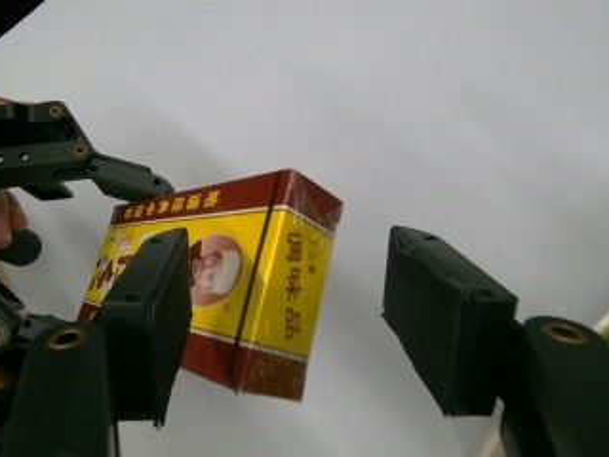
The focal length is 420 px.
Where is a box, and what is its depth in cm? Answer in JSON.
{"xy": [259, 221], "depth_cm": 11.8}
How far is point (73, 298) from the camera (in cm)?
30.2
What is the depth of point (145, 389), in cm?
7.0
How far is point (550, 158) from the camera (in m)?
0.248
